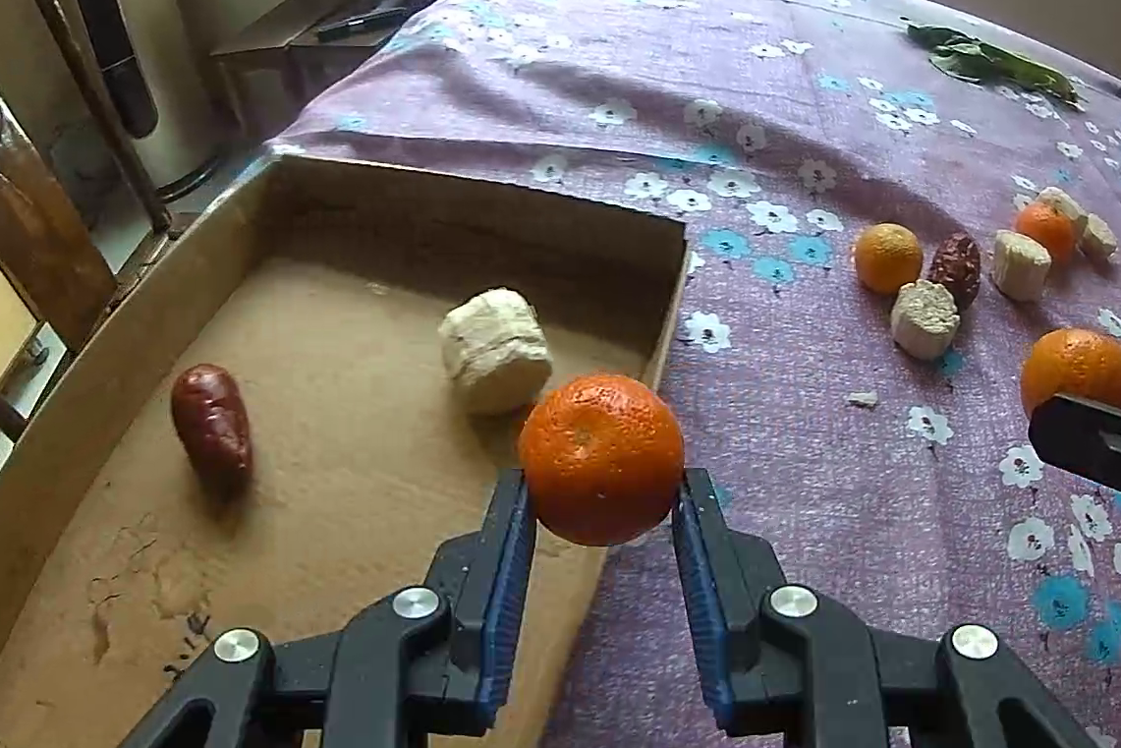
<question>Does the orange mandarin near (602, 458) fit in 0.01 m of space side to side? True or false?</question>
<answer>False.</answer>
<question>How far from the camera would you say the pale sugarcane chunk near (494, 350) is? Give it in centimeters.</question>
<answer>19 cm.</answer>
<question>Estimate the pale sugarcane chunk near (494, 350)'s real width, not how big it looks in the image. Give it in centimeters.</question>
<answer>3 cm.</answer>
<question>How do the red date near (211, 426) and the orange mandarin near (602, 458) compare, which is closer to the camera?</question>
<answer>The orange mandarin.</answer>
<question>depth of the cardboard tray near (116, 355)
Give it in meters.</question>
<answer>0.19 m.</answer>
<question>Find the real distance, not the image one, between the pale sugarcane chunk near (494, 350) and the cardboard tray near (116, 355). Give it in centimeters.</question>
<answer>16 cm.</answer>
